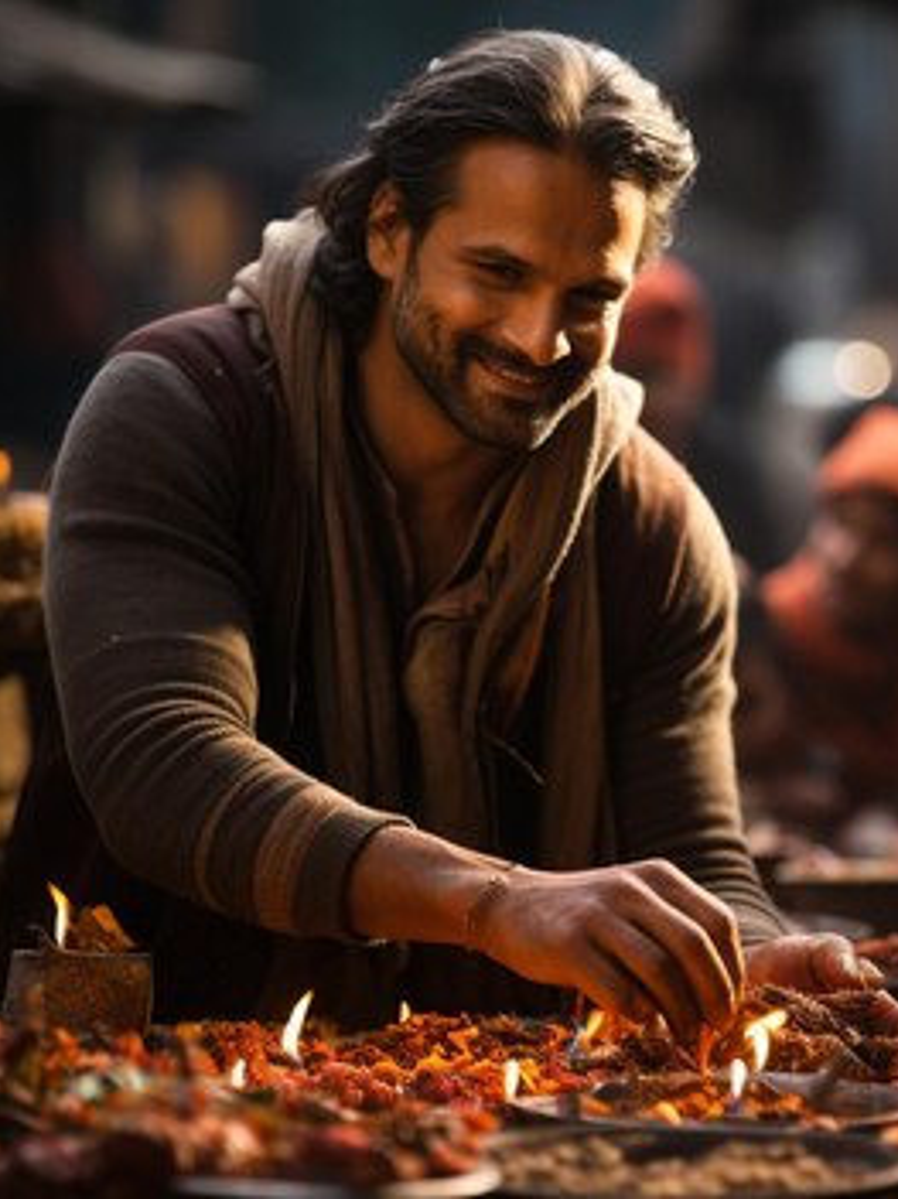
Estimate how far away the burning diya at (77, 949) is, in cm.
405.1
